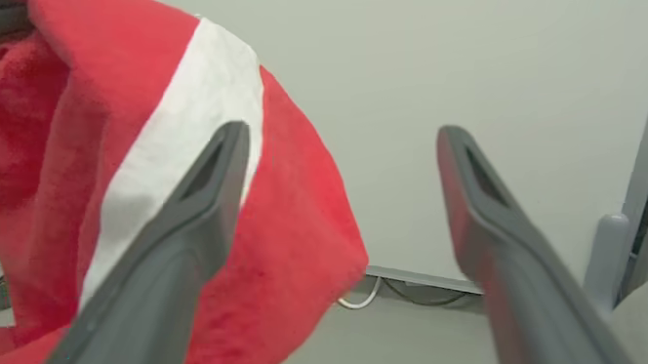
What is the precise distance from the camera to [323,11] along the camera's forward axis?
2.118 feet

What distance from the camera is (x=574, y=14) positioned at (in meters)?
0.562

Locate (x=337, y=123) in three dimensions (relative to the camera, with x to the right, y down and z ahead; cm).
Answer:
(1.9, -9.0, 72.2)

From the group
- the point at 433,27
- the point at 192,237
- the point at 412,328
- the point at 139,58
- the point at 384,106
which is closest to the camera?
the point at 192,237

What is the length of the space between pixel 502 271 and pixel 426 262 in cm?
74.9

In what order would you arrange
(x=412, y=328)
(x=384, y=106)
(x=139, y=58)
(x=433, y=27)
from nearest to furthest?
(x=139, y=58) < (x=433, y=27) < (x=384, y=106) < (x=412, y=328)

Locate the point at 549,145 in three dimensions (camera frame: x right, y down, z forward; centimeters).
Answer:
(31.6, -5.0, 65.3)

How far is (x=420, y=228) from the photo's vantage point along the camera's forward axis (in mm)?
771

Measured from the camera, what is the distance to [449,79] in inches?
25.39

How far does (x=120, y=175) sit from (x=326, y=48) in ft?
1.892

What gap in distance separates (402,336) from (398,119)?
14.08 inches

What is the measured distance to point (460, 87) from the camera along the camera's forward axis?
646 millimetres

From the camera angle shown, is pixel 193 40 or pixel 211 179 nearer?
pixel 211 179

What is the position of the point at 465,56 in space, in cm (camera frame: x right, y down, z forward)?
(19.1, -17.0, 62.3)

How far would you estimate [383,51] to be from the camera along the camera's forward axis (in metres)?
0.650

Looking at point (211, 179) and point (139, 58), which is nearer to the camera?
point (211, 179)

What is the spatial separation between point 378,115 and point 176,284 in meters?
0.641

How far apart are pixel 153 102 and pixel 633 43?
62.9 cm

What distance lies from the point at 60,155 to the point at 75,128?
12mm

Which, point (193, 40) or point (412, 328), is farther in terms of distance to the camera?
point (412, 328)

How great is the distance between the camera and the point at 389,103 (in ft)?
2.248

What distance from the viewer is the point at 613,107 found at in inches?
23.84

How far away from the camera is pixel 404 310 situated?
85.5 centimetres
